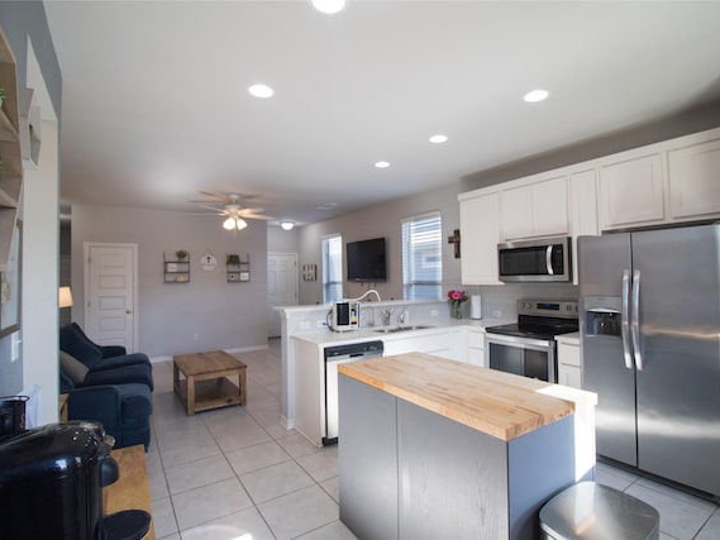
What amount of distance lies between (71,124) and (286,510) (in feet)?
10.7

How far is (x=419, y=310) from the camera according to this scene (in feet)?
14.9

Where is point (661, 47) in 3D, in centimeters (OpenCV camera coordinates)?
(165, -122, 204)

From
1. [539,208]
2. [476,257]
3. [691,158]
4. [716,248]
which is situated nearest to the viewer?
[716,248]

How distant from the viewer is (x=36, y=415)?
1.35 meters

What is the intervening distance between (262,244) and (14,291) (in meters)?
6.65

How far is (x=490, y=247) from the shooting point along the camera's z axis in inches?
164

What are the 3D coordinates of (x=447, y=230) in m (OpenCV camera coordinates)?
(1.20, -0.54, 5.25)

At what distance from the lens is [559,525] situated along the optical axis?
1.19m

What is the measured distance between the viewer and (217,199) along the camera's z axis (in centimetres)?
551

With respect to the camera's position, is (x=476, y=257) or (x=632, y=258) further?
(x=476, y=257)

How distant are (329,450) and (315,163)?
281 centimetres

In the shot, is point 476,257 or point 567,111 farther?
point 476,257

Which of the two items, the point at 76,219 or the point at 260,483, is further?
the point at 76,219

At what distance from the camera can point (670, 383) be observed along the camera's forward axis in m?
2.39

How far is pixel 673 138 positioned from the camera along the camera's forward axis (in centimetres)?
294

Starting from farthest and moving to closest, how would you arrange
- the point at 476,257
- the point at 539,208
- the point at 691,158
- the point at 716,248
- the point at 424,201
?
the point at 424,201
the point at 476,257
the point at 539,208
the point at 691,158
the point at 716,248

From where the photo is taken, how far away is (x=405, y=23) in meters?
1.87

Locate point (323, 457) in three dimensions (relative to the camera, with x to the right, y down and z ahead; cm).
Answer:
(-29, 151, 312)

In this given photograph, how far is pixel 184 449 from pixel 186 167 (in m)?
2.82

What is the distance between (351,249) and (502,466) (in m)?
5.97

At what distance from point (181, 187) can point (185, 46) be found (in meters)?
3.42

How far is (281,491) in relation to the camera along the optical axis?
2648 mm
